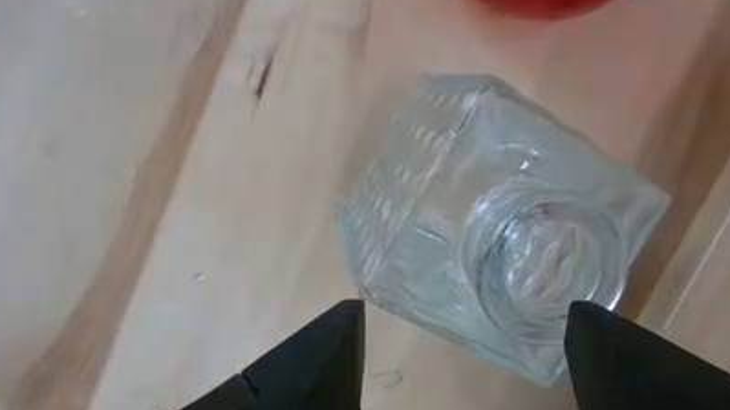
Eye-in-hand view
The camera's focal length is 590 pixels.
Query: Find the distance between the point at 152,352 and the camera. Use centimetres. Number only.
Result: 19.0
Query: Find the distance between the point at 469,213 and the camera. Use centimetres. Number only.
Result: 12.8
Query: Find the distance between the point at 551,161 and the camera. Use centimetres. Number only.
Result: 12.9
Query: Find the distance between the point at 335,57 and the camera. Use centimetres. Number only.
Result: 17.8
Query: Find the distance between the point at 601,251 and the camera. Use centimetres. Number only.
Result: 12.6
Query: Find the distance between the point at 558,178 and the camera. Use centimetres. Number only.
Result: 12.8
